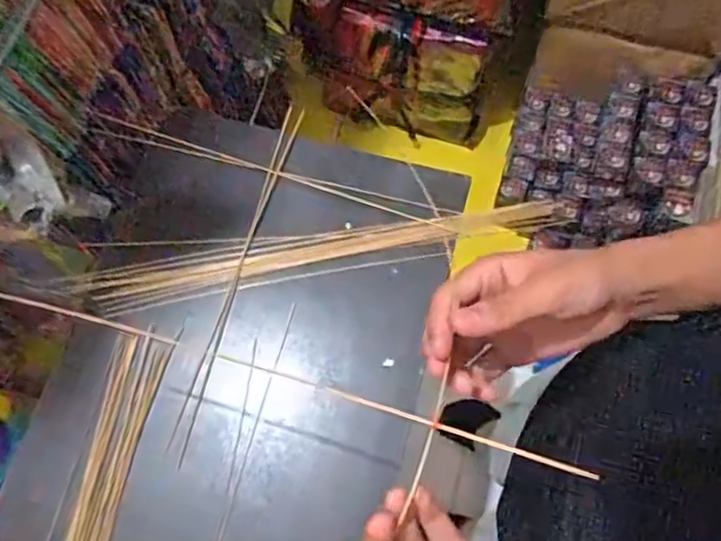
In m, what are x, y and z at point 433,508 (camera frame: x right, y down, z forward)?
(0.044, 0.144, 0.376)

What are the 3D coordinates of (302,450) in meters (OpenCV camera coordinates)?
(-0.061, 0.191, 0.660)

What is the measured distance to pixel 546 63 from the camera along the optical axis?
138.7 centimetres

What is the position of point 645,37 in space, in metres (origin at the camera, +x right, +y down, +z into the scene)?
(0.588, -0.480, 1.278)

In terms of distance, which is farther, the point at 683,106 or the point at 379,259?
the point at 683,106

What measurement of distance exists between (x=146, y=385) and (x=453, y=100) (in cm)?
105.8

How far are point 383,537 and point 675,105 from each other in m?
1.277

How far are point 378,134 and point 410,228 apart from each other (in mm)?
948

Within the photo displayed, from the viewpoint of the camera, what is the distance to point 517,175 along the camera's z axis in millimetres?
1395

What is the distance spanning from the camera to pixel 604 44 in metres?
1.302

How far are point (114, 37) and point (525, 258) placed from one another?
715 millimetres

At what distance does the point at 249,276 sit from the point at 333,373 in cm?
14.6

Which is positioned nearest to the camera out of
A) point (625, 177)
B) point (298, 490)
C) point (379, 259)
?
point (298, 490)

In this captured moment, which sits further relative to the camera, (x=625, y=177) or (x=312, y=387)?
(x=625, y=177)

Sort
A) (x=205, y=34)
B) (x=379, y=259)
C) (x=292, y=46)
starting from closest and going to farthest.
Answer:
(x=379, y=259)
(x=205, y=34)
(x=292, y=46)

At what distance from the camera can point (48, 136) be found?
765 mm

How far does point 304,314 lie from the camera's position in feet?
2.300

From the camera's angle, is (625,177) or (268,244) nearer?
(268,244)

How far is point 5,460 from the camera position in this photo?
49.61 inches

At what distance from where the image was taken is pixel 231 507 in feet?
2.086

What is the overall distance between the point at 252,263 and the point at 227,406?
0.163 meters

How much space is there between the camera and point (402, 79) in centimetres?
142.6

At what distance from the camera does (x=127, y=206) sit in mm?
895
